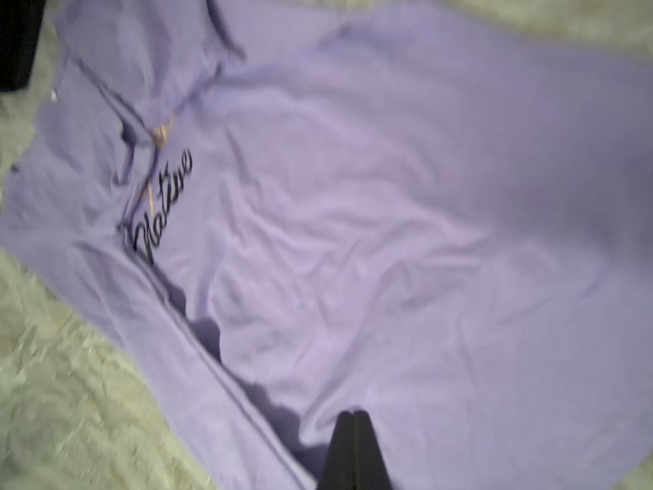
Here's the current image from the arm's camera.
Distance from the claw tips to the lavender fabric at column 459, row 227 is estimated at 145 mm.
